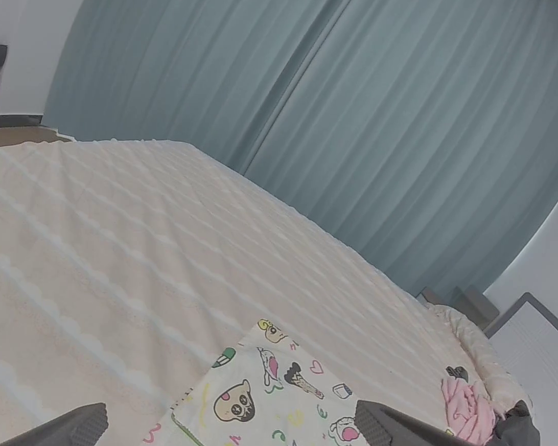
Relative to the camera, the spot at x=323, y=45 sits at a depth of 1.30 m.
The spot at x=400, y=309 is at a depth of 0.88 m.
The spot at x=377, y=255 and the spot at x=172, y=371 sit about 1.48 m from each other.
The Euclidean distance from the spot at x=325, y=146 to the spot at x=416, y=73 measures 0.64 m.
